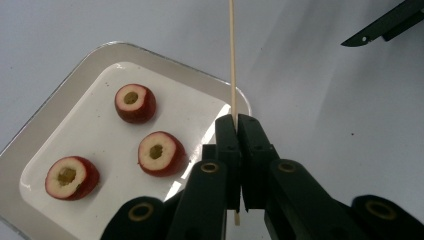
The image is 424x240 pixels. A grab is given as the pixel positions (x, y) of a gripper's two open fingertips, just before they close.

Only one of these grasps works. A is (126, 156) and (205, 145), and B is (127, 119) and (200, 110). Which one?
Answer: A

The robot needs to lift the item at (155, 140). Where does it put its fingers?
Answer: [[137, 186], [190, 132]]

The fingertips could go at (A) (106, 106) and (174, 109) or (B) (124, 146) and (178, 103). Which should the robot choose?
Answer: A

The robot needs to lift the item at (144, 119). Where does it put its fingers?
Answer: [[112, 130], [166, 90]]

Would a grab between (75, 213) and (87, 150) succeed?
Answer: Yes

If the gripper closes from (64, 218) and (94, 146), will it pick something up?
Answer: Yes

